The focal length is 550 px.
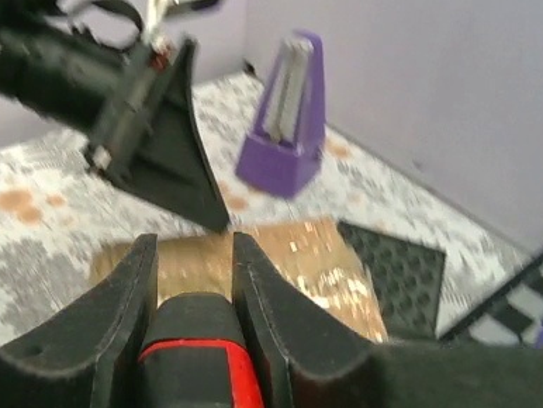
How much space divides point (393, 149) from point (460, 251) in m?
0.208

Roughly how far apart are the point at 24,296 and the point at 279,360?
0.573 m

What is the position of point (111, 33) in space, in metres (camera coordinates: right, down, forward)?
(-0.247, -0.265, 0.822)

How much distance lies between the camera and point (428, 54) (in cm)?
75.0

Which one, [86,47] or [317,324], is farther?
[86,47]

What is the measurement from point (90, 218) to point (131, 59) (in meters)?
0.401

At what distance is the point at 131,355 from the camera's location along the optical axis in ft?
0.270

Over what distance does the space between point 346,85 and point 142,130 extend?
2.001ft

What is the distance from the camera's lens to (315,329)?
0.283 feet

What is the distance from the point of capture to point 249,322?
9.4 cm

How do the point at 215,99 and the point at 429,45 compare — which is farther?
the point at 215,99

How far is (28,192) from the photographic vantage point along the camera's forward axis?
699mm

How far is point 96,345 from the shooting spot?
76 millimetres

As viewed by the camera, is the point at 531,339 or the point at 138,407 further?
the point at 531,339

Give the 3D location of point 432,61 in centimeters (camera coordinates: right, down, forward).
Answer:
(21.1, -18.9, 75.0)

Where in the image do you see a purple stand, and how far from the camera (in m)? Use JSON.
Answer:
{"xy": [287, 113], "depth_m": 0.701}

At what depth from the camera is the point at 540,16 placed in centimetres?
62.9

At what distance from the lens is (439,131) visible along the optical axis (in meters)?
0.785
